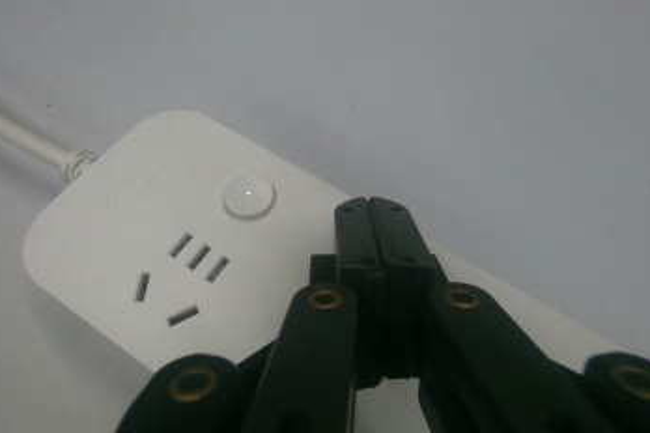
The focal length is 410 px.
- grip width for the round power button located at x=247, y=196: 0.6 inches
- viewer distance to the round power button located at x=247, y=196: 4.5 inches
